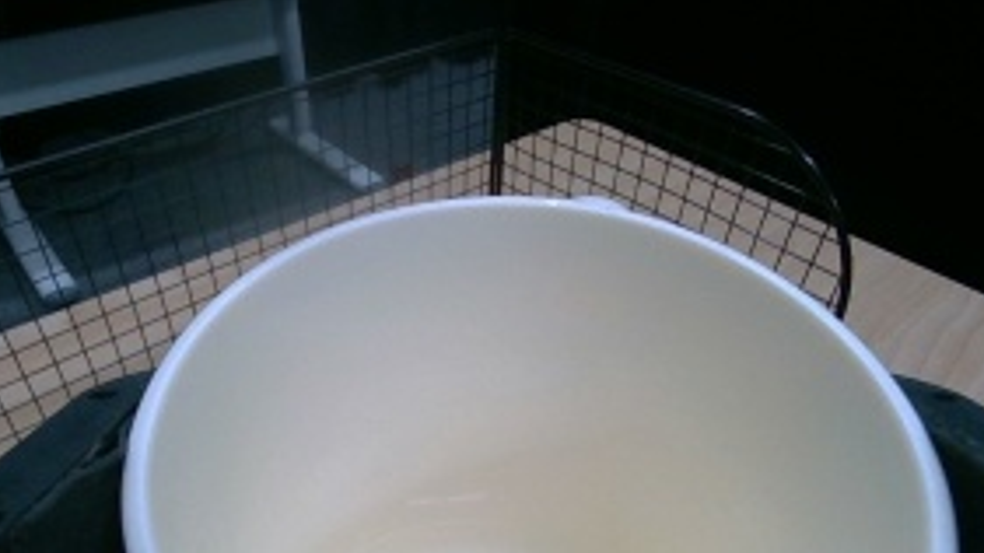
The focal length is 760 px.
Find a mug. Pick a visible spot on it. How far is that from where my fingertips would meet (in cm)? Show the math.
Where the fingertips would meet: at (499, 411), depth ≈ 11.4 cm
Mug: at (530, 502), depth ≈ 12.6 cm
Forward = object depth − fingertip depth = 12.6 − 11.4 = 1.2 cm
Right of the fingertips ≈ 0.6 cm
Down from the fingertips ≈ 1.6 cm
Total distance = √(forward² + right² + down²) = √(1.2² + 0.6² + 1.6²) = 2.1 cm
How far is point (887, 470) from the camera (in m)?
0.08
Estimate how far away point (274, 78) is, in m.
2.08
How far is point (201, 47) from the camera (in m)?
1.86
